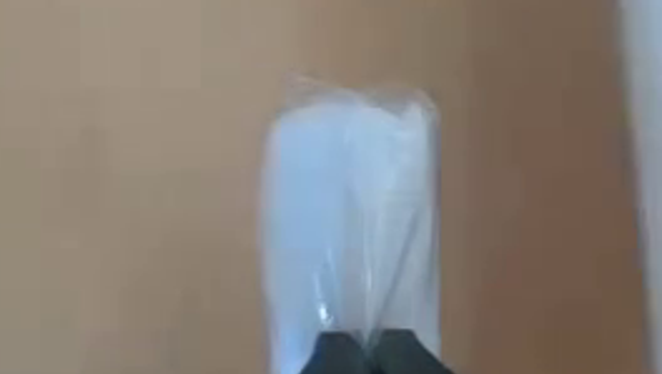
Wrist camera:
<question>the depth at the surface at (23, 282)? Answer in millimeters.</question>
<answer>133</answer>
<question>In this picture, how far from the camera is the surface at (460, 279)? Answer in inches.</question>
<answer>7.1</answer>
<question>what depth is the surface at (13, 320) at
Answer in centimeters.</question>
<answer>13.0</answer>
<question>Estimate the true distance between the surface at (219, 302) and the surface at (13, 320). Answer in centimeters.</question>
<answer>3.8</answer>
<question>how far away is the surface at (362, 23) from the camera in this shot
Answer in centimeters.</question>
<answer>18.6</answer>
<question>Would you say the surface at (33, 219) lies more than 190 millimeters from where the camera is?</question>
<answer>no</answer>
